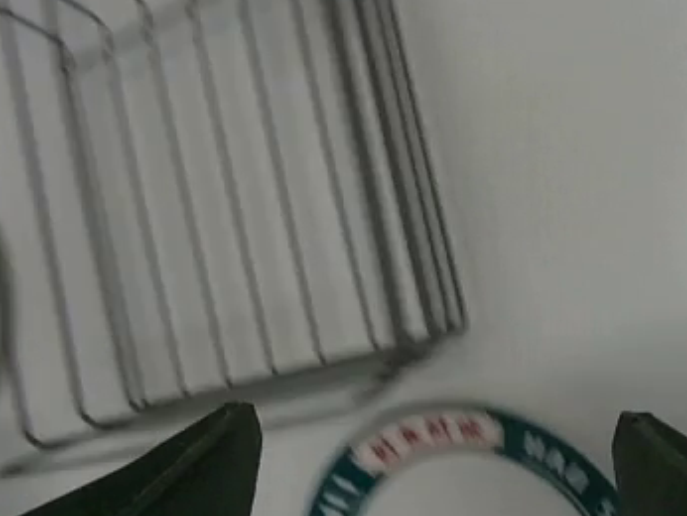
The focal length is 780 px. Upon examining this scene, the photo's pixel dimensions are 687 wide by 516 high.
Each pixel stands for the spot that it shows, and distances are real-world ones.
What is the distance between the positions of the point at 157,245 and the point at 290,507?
16.1 cm

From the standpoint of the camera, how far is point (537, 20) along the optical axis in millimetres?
331

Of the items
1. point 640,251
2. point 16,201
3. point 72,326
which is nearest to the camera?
point 640,251

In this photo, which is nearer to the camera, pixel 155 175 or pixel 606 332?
pixel 606 332

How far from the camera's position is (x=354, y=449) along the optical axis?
1.233 ft

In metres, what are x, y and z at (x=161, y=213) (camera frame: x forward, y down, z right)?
(0.448, -0.024, -0.098)

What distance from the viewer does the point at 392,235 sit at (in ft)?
1.184

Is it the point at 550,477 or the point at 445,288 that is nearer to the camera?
the point at 550,477

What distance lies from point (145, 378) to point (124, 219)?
0.091m

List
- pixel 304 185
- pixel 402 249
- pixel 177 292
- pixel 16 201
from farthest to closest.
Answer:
pixel 16 201 > pixel 177 292 > pixel 304 185 > pixel 402 249

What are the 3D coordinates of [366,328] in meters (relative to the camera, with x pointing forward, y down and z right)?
(0.370, 0.033, 0.011)

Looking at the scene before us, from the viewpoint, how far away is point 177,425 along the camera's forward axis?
441mm

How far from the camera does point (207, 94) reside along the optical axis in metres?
0.430

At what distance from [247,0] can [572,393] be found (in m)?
0.256

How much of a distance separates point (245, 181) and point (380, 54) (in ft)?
0.319

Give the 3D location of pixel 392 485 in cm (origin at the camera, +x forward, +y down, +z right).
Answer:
(36.4, 10.8, 2.3)

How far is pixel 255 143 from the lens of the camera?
410 mm

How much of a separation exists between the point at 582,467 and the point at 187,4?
31.3 centimetres

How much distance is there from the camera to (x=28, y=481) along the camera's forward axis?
0.512 meters

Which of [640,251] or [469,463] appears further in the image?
[469,463]

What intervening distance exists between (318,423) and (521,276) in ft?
0.422

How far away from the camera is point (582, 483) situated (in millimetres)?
313

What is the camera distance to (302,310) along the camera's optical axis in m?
0.389
